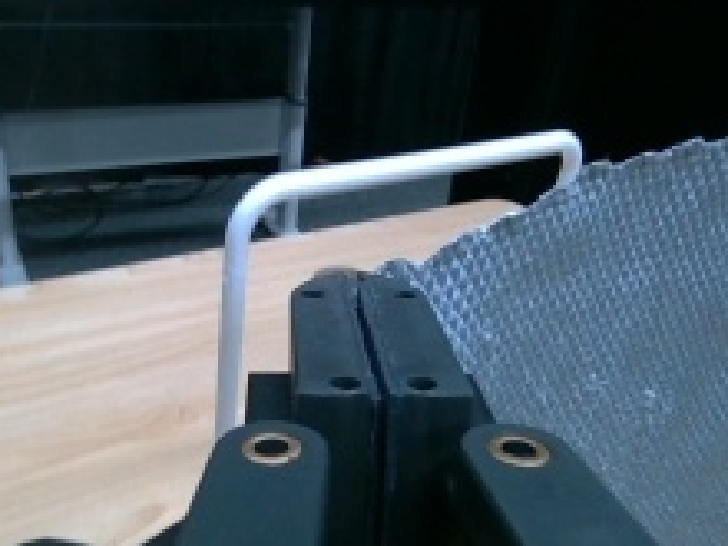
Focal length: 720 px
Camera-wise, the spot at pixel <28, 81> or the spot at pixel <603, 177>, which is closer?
The spot at pixel <603, 177>
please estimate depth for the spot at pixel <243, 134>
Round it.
Roughly 1.8m
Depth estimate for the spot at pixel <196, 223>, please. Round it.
Roughly 2.0m
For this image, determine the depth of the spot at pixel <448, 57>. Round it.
Roughly 2.6m
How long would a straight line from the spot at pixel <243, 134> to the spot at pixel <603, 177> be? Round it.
Roughly 1.8m
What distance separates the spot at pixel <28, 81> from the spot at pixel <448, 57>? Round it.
Roughly 1.5m
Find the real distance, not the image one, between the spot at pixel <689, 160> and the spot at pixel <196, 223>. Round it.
Roughly 1.9m
